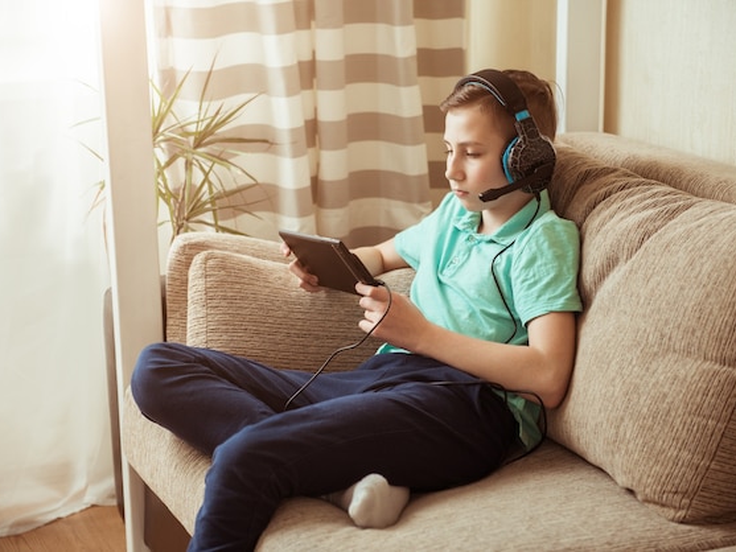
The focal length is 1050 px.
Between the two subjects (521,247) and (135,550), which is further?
(135,550)

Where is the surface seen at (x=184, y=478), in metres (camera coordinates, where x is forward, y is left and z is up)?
(1.63, 0.29, -0.32)

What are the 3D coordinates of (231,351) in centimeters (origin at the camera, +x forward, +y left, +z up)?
(187, 24, -14)

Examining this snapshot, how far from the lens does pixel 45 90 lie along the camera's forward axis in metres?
2.30

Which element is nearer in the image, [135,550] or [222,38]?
[135,550]

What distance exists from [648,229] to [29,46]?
1410 millimetres

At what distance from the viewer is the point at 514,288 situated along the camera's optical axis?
1.66 m

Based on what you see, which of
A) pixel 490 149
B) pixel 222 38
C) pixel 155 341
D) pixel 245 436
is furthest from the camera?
pixel 222 38

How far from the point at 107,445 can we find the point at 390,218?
0.92 m

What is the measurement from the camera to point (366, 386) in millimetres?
1707

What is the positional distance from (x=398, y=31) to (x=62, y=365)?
1151 millimetres

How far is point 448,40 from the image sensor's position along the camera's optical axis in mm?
2745

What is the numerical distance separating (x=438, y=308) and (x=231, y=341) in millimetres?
380

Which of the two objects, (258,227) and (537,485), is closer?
(537,485)

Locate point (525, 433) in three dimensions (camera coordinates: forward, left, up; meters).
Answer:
(1.64, -0.25, -0.25)

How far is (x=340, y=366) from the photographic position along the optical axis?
1932 millimetres

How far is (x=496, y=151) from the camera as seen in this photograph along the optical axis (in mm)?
1729

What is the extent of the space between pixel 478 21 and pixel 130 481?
1.52m

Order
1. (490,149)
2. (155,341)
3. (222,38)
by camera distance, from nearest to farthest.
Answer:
(490,149)
(155,341)
(222,38)

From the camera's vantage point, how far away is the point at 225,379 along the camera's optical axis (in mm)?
1709

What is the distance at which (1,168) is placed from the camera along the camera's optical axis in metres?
2.29

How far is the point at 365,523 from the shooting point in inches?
54.6

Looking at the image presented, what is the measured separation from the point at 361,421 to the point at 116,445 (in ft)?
2.93
